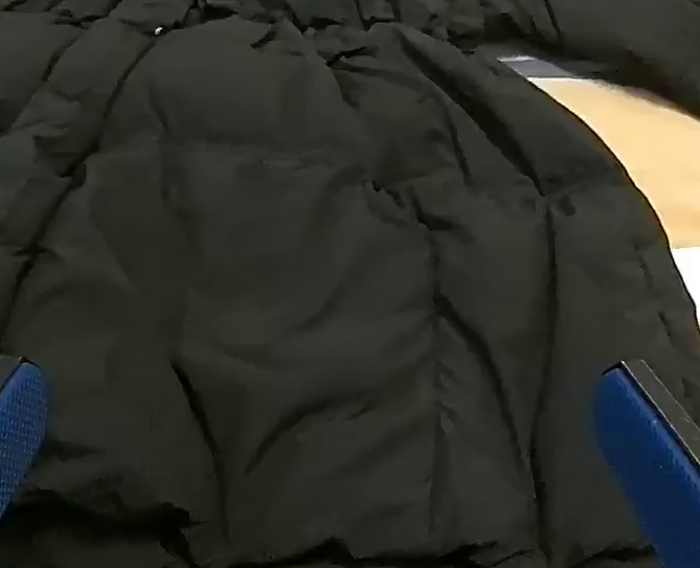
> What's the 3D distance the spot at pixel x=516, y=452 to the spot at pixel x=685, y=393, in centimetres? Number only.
8
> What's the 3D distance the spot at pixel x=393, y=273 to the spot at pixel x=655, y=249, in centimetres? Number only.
12
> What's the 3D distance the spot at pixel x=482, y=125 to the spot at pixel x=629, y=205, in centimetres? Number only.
9
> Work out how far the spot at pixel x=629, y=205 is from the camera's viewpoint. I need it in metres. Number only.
0.29
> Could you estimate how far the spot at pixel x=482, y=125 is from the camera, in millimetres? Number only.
326
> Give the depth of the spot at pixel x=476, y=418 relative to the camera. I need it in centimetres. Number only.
23
